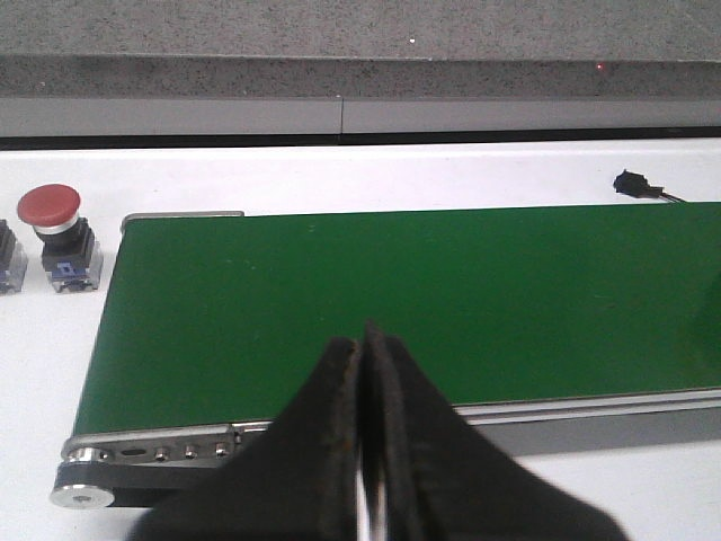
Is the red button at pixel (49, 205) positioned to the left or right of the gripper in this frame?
Left.

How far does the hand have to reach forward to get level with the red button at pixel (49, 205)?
About 0.256 m.

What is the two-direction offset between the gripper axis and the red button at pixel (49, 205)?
Left 0.199 m / down 0.030 m.

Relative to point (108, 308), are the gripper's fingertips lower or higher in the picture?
Lower.

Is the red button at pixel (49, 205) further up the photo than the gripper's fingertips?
Yes.

